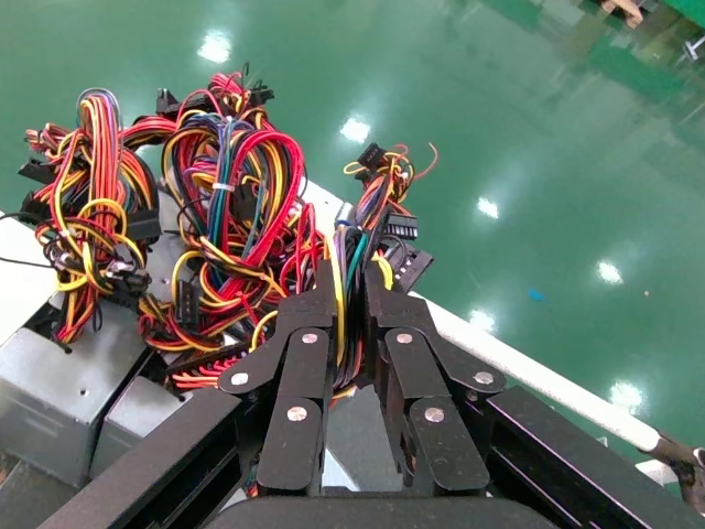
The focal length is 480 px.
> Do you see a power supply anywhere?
yep
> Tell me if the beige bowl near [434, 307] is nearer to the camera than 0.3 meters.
I can't find the beige bowl in this picture.
